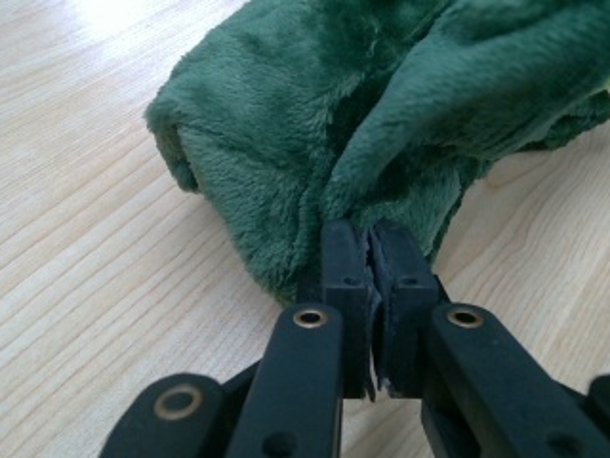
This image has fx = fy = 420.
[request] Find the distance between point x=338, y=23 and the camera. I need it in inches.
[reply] 4.2 inches.
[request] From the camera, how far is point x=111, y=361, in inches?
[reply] 5.1 inches.
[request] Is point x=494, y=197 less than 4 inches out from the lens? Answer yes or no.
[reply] No.
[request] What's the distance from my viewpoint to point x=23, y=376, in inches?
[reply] 5.1 inches.
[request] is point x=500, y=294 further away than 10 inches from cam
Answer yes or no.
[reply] No.
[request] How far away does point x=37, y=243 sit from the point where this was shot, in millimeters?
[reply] 156 millimeters.
